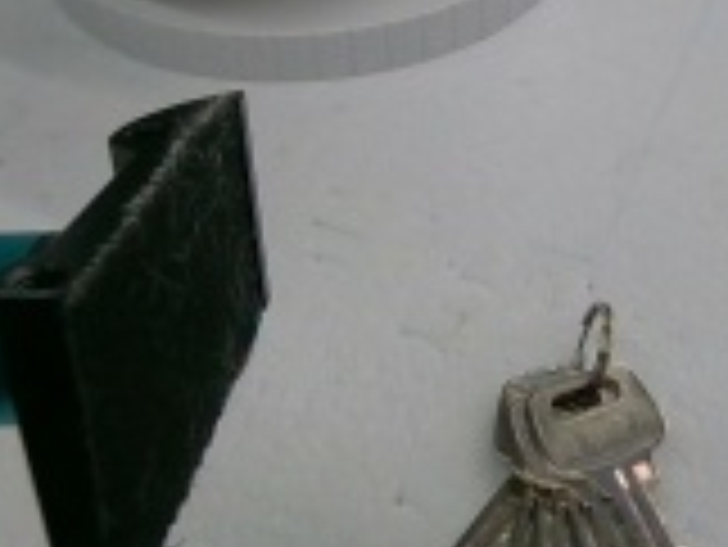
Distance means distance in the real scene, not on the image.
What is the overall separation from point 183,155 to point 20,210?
0.161 m

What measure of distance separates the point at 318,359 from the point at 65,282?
0.427 ft

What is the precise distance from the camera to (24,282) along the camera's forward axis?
3.12 inches

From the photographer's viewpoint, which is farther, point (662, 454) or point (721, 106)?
point (721, 106)

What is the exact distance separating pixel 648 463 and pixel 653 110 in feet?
0.370

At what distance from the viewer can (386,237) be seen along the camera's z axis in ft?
0.750

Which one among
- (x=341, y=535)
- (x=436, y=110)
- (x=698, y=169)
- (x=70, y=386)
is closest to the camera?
(x=70, y=386)

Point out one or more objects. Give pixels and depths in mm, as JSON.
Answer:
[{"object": "keys", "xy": [581, 508], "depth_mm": 170}]

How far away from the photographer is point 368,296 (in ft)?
0.713

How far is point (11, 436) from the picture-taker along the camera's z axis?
0.202 metres

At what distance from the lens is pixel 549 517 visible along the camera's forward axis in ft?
0.559

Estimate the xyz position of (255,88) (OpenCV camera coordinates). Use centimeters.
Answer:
(-2.8, -5.0, 27.0)

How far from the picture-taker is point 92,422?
3.12 inches

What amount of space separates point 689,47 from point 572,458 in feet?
0.486

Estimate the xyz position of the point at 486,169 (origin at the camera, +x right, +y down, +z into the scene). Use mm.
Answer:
(30, -26, 241)

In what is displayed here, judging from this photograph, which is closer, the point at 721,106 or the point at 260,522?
the point at 260,522

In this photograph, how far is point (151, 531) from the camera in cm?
8.8

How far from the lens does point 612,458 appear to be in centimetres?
17.2
